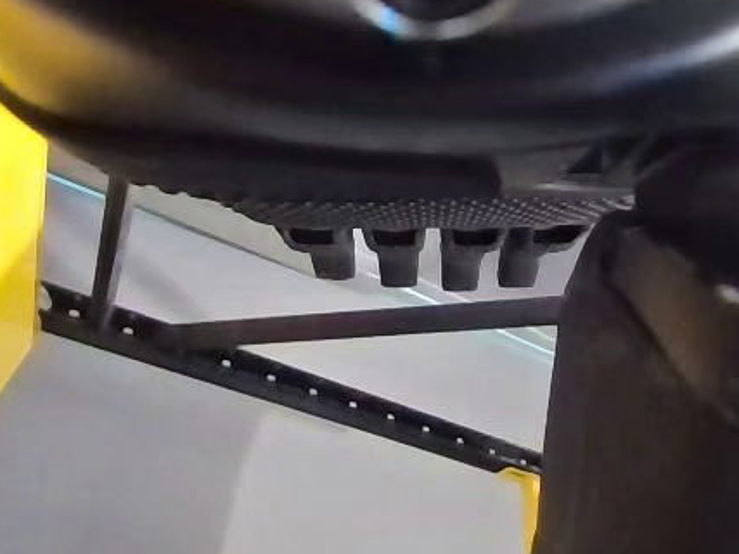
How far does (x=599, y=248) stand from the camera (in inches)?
2.44

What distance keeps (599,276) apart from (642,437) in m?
0.02

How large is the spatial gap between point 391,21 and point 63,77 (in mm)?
32

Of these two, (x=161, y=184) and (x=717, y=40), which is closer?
(x=717, y=40)

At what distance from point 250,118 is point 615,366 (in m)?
0.05

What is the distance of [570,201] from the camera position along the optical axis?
6.8cm

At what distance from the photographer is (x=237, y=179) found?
0.215ft

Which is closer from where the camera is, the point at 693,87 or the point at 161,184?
the point at 693,87

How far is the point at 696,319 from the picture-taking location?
0.05 meters

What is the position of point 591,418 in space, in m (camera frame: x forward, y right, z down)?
(0.061, 0.028, 0.018)

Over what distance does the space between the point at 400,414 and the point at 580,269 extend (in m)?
0.73

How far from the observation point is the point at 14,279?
497mm

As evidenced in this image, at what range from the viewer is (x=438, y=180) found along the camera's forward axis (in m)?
0.06

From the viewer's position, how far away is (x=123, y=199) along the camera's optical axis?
1.661 feet

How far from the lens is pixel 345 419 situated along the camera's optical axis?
74.6 cm

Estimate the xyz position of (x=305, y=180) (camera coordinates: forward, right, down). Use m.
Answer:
(0.064, -0.007, -0.011)

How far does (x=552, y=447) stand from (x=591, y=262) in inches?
1.07

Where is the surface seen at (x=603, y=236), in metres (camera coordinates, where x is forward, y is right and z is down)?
(0.061, 0.029, -0.005)

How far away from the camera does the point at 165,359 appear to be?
696mm

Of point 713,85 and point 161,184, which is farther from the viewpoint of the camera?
point 161,184
